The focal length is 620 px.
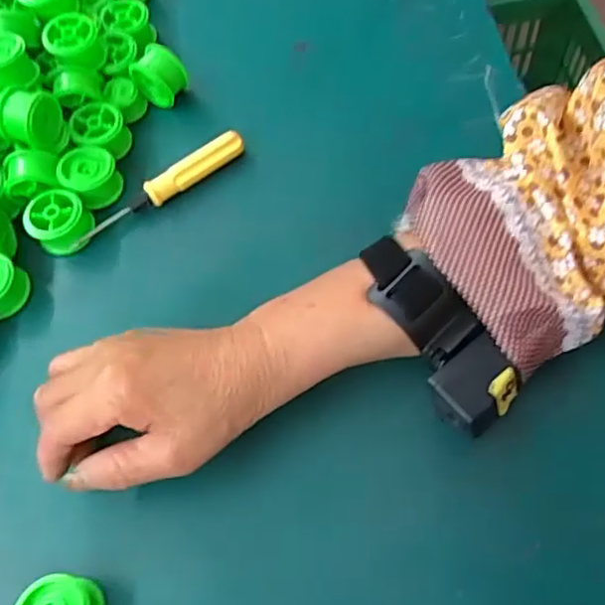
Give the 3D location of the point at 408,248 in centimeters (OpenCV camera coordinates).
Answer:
(5.4, -2.7, 30.7)

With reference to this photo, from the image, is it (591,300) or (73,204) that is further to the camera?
(73,204)

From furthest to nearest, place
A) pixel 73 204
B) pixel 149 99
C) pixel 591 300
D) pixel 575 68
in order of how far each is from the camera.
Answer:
pixel 575 68
pixel 149 99
pixel 73 204
pixel 591 300

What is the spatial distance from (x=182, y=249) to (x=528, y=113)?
222 mm

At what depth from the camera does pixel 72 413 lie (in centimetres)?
28.7

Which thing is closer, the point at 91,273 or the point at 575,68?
the point at 91,273

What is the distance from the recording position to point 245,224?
421 millimetres

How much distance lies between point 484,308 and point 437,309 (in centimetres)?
2.3

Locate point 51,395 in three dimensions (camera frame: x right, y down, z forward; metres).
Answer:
(-0.118, 0.045, 0.304)

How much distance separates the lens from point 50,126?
0.392 m

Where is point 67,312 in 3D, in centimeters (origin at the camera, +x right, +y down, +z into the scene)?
(-13.6, 0.6, 37.4)

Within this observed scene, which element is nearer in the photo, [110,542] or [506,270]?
[506,270]

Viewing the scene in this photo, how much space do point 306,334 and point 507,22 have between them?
0.744 meters

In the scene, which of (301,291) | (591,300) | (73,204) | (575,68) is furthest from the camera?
(575,68)

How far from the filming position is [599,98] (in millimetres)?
271

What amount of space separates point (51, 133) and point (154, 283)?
0.357ft

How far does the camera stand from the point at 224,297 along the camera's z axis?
15.88 inches

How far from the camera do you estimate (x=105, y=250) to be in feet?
1.272

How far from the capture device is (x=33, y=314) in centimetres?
37.6

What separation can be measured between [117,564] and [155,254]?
180mm

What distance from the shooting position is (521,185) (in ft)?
0.964

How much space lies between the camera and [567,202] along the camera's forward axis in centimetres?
27.5

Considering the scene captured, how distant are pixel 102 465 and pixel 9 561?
0.085 meters
